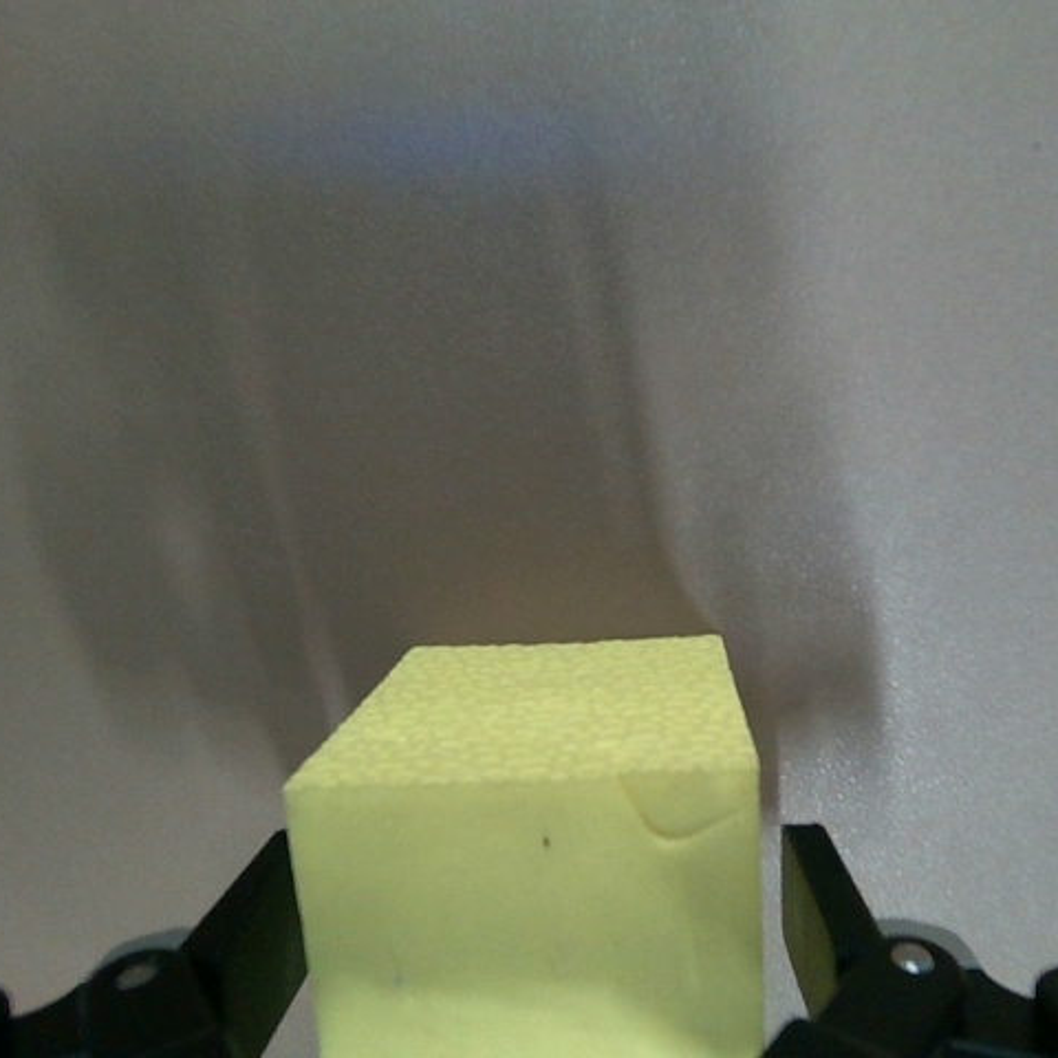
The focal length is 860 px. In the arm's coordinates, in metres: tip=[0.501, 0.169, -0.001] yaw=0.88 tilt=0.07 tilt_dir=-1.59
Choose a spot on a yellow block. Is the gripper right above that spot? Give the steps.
Yellow block: at (525, 880)
Where the gripper would land: (556, 828)
Offset right in the image ~ 0.003 m
Offset up in the image ~ 0.026 m, ignoring height (the point only appears below the landing spot because of the viewpoint)
Image right, in the arm's axes = (cos(yaw), sin(yaw)) = (cos(0.88), sin(0.88)) = (0.637, 0.771)
Image up, in the arm's axes = (-sin(yaw), cos(yaw)) = (-0.771, 0.637)
Move = offset right * image right + offset up * image up = 0.003 * (0.637, 0.771) + 0.026 * (-0.771, 0.637) = (-0.018, 0.019) m
New position = tip + move = (0.501, 0.169) + (-0.018, 0.019) = (0.483, 0.188) m
Length of the move = sqrt((-0.018)**2 + 0.019**2) = 0.026 m
Lined up (within 0.02 m)? 0.026 >= 0.02, so no
